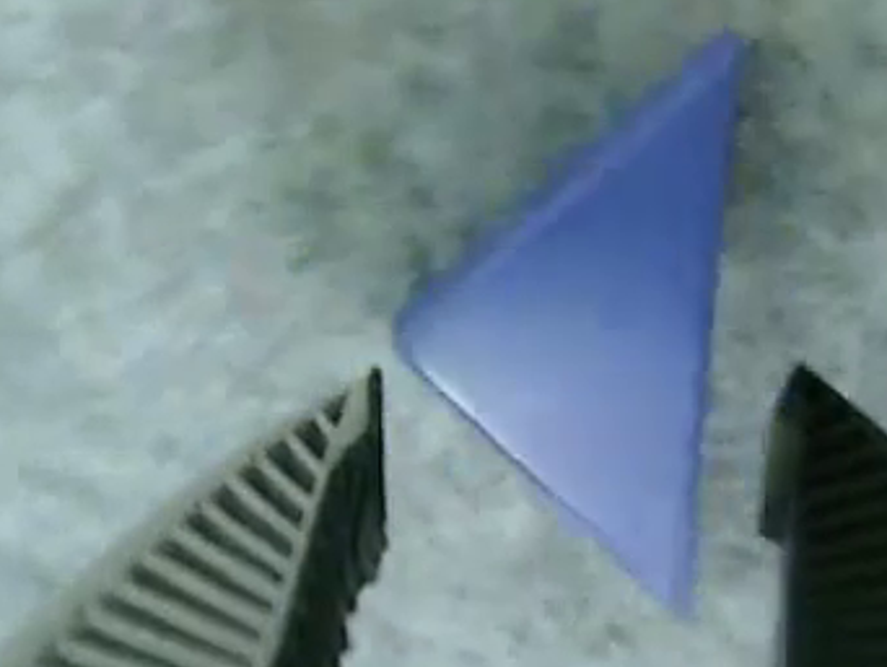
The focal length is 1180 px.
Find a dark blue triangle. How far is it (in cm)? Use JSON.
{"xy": [597, 310], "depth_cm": 13.5}
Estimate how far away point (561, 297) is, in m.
0.135
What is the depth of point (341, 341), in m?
0.152
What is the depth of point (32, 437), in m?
0.162
